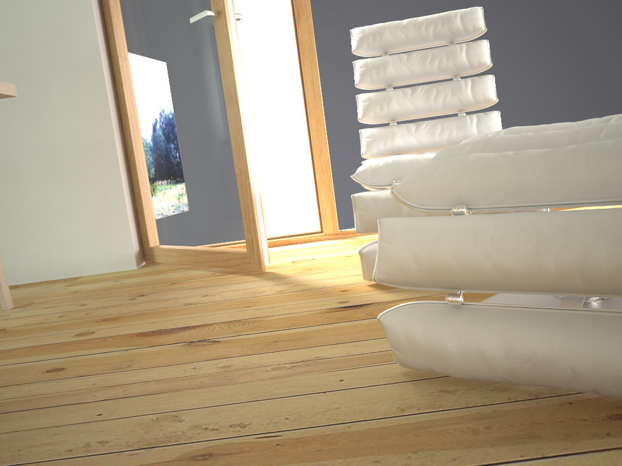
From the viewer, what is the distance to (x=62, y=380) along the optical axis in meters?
1.23

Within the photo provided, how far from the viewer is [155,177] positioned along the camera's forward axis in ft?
8.44

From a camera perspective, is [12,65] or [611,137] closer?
[611,137]

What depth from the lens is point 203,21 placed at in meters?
2.11

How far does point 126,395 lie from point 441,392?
63cm

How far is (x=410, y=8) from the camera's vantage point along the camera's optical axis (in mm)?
2660

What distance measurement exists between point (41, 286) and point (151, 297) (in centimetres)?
86

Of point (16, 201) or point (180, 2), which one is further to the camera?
point (16, 201)

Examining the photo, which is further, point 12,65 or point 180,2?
point 12,65

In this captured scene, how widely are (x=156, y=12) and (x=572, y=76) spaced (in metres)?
2.02

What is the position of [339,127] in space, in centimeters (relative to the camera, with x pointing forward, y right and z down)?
(272, 14, -45)

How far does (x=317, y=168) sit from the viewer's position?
2.72 metres

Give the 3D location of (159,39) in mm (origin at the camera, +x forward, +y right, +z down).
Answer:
(2346, -660, -773)

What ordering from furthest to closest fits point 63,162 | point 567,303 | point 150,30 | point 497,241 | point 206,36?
point 63,162 → point 150,30 → point 206,36 → point 567,303 → point 497,241

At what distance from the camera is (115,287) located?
2253mm

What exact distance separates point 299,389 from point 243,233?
1.20 meters

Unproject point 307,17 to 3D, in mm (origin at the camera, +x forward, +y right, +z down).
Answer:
(2642, -19, -980)

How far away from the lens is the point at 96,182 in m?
2.60

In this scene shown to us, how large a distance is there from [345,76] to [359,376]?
194 cm

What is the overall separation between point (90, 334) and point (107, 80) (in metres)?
1.44

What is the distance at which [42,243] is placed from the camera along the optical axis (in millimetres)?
2627

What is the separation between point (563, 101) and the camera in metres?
2.71

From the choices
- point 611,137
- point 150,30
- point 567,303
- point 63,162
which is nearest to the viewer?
point 611,137
